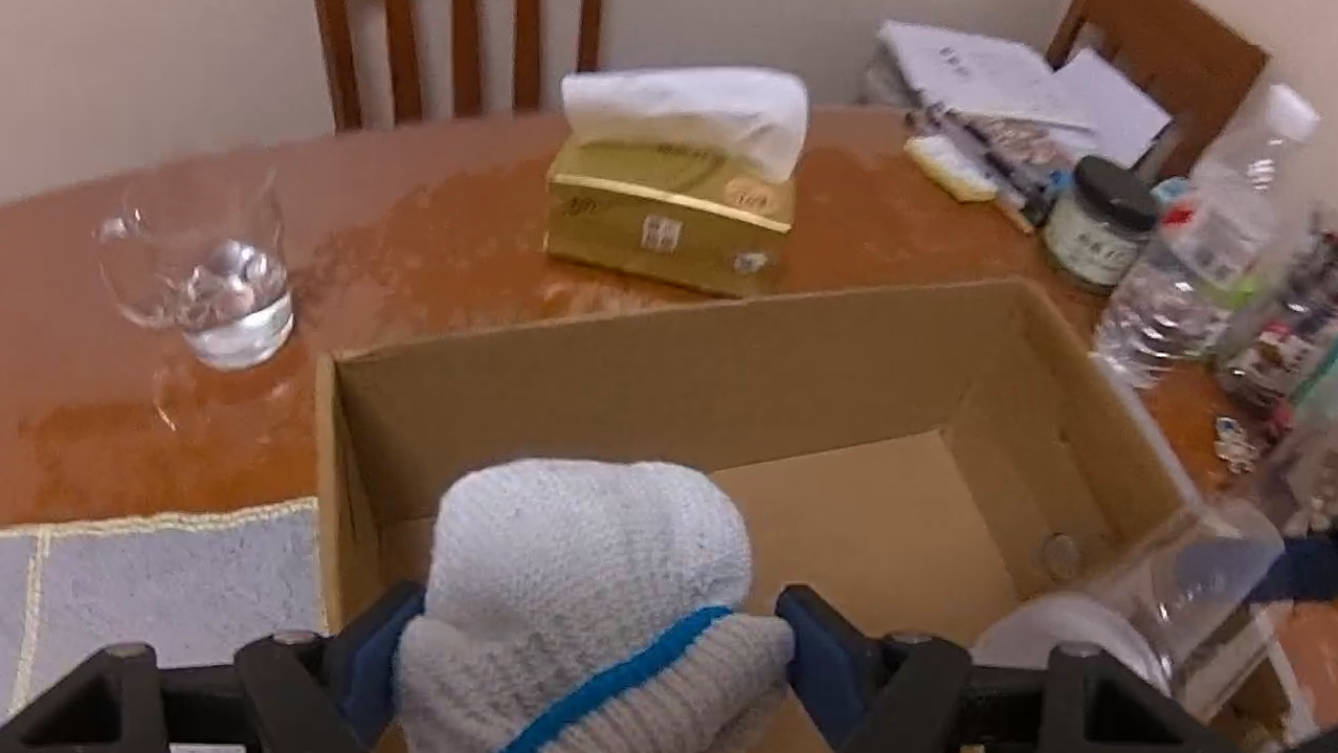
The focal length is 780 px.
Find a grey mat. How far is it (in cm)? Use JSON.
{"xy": [91, 601], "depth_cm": 27.6}
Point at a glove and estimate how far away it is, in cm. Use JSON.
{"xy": [583, 601], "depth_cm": 11.8}
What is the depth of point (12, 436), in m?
0.324
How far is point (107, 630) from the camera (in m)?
0.269
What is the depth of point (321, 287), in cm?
41.0
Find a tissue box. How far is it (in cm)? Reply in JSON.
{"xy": [677, 203], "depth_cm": 39.0}
